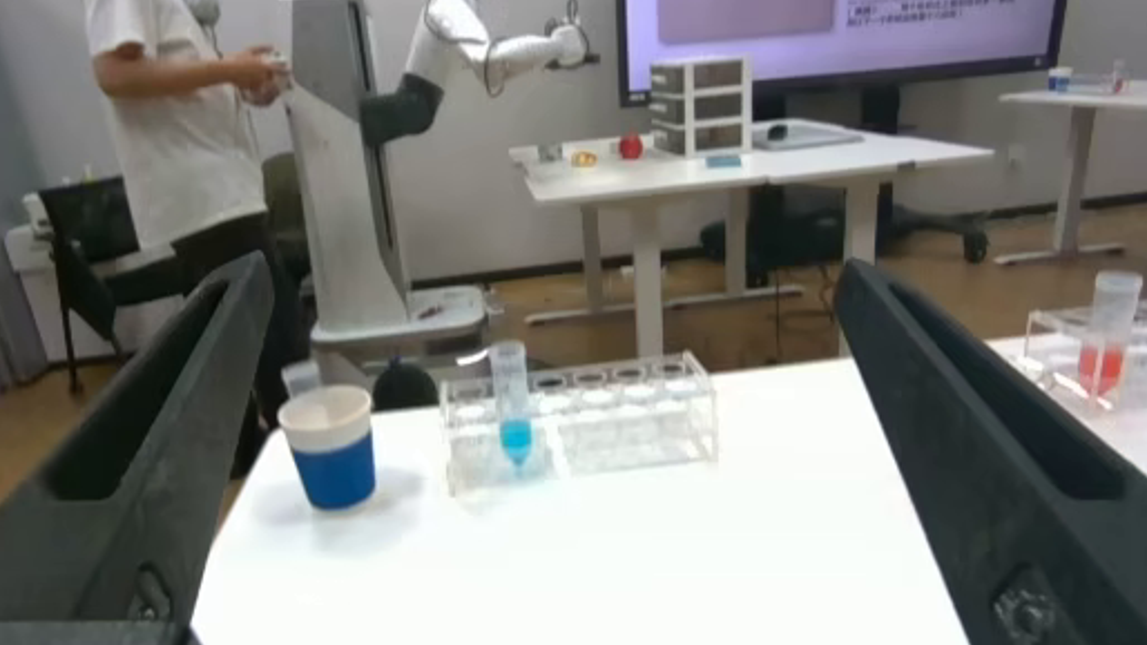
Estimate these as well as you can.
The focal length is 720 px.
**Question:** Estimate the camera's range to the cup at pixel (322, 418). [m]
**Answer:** 0.619 meters

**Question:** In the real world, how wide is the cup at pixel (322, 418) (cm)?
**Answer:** 6.5 centimeters

